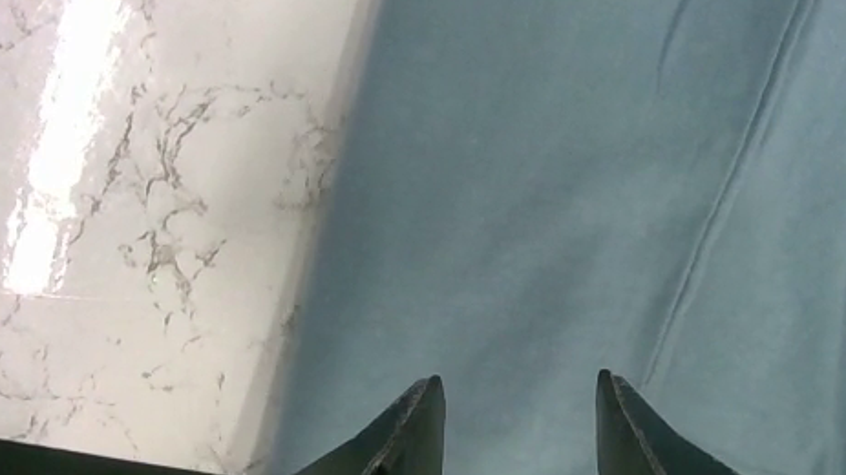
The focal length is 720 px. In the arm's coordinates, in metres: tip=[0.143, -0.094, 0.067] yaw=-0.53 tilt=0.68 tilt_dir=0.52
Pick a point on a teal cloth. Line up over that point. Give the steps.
Teal cloth: pixel (698, 132)
Going straight down, the gripper lands at: (435, 311)
Gap right in the picture ≈ 0.083 m
Gap up in the picture ≈ 0.048 m
Picture right, in the arm's axes = (cos(yaw), sin(yaw)) = (cos(-0.53), sin(-0.53)) = (0.863, -0.506)
Picture up, in the arm's axes = (-sin(yaw), cos(yaw)) = (0.506, 0.863)
Move = gap right * picture right + gap up * picture up = 0.083 * (0.863, -0.506) + 0.048 * (0.506, 0.863) = (0.096, -0.001) m
New position = tip + move = (0.143, -0.094) + (0.096, -0.001) = (0.239, -0.095) m
Length of the move = sqrt(0.096^2 + (-0.001)^2) = 0.096 m
Lined up before moving (within 0.02 m)? 0.096 >= 0.02, so no
